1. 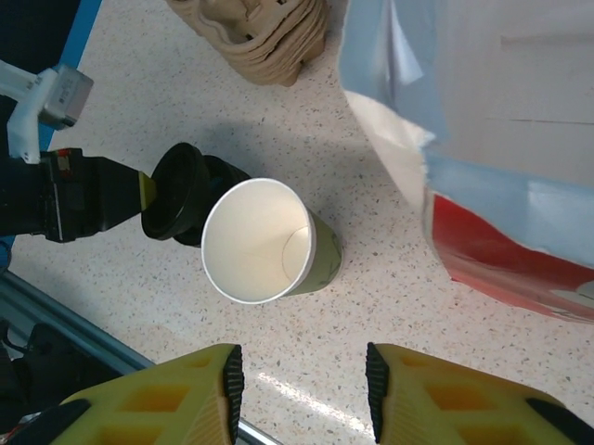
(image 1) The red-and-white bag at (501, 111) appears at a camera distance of 0.298 metres.
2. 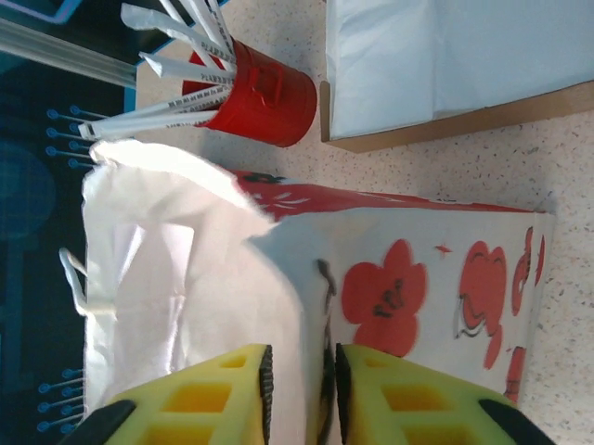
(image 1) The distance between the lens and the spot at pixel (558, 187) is 0.063 metres.
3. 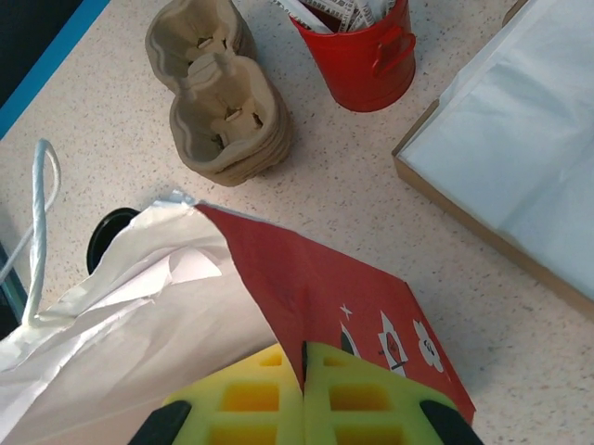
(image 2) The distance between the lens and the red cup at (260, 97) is 0.352 metres.
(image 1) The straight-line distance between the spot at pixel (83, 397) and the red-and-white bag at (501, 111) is 0.336 metres.
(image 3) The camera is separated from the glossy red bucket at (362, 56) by 0.289 metres.
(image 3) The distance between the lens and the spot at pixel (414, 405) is 0.061 metres.
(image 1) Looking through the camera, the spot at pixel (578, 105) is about 0.276 metres away.
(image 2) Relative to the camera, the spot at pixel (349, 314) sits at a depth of 0.097 metres.
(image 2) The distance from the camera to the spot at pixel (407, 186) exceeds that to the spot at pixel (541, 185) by 0.072 metres.
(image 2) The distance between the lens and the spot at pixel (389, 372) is 0.072 metres.
